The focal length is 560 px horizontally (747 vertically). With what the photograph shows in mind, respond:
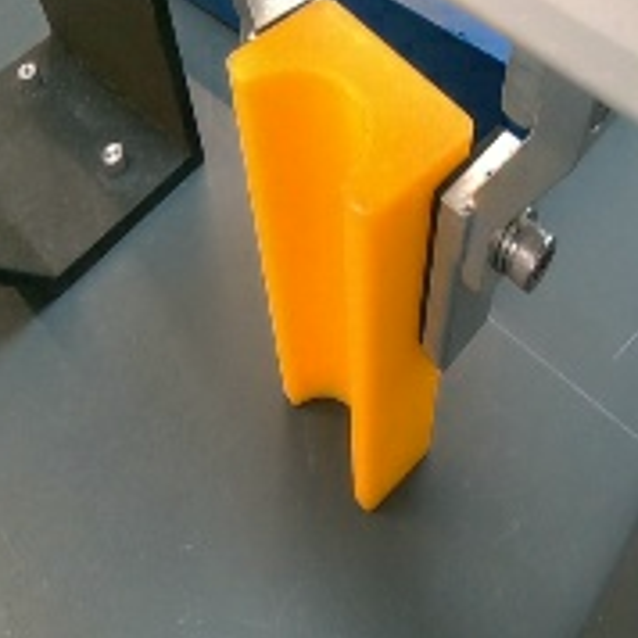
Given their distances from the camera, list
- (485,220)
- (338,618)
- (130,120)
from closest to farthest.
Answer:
(485,220) < (338,618) < (130,120)

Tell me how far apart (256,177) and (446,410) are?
9.5 centimetres

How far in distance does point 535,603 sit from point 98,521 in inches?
5.50

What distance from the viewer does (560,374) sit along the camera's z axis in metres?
0.194

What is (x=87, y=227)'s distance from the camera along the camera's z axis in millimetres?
240

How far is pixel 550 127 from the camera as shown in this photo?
0.095 m

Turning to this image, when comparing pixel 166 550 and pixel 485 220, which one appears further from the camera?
pixel 166 550

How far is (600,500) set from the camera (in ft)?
0.563

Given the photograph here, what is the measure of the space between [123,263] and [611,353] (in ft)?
0.633

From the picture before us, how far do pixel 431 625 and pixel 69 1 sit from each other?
0.842 ft

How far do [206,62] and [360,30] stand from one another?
19.4 centimetres

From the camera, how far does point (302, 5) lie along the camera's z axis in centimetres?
13.6

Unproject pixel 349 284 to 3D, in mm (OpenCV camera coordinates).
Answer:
(6, -5, 114)

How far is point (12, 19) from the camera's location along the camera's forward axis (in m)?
0.334

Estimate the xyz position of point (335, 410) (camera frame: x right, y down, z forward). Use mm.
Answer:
(6, 24, 196)

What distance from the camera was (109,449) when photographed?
0.197 meters

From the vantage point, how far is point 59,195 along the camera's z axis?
0.251 metres

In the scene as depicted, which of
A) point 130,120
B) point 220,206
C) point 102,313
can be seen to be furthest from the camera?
point 130,120

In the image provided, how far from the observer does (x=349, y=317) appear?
12.1 centimetres

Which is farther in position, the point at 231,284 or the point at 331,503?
the point at 231,284

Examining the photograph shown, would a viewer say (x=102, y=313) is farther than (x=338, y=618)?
Yes

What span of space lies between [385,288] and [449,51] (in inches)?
5.01

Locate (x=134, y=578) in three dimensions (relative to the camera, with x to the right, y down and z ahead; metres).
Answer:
(-0.058, 0.061, 0.174)
